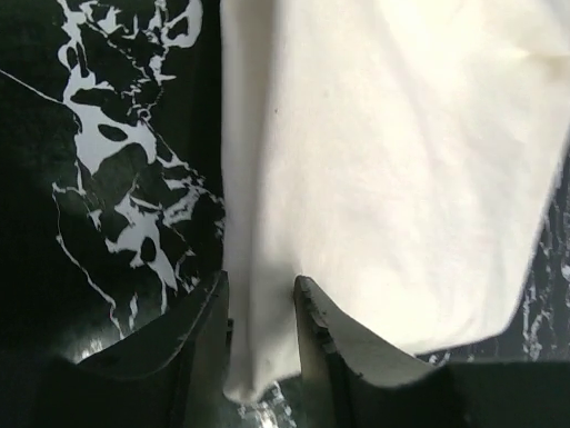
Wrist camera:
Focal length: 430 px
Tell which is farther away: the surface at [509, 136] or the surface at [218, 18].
the surface at [509, 136]
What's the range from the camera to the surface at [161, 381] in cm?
6.3 centimeters
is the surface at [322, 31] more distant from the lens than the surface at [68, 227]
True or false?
true
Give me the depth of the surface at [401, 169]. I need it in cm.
21.7 centimeters
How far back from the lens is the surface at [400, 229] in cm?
22.0 centimeters
